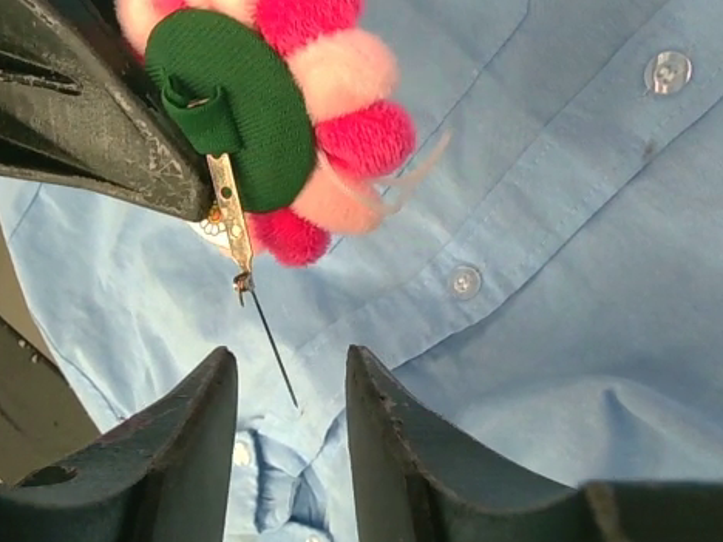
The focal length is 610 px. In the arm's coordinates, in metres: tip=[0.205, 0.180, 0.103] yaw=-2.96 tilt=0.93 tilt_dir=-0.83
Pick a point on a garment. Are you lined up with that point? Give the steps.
Garment: at (578, 292)
Where the gripper would land if it went straight down: (426, 308)
Gap right in the picture ≈ 0.048 m
Gap up in the picture ≈ 0.009 m
Picture right, in the arm's axes = (cos(yaw), sin(yaw)) = (cos(-2.96), sin(-2.96)) = (-0.984, -0.181)
Picture up, in the arm's axes = (-sin(yaw), cos(yaw)) = (0.181, -0.984)
Move = gap right × picture right + gap up × picture up = 0.048 × (-0.984, -0.181) + 0.009 × (0.181, -0.984) = (-0.046, -0.018) m
Target = tip + move = (0.205, 0.180) + (-0.046, -0.018) = (0.159, 0.162) m
Length of the move = √((-0.046)² + (-0.018)²) = 0.049 m
Lined up (within 0.02 m)? 0.049 ≥ 0.02, so no
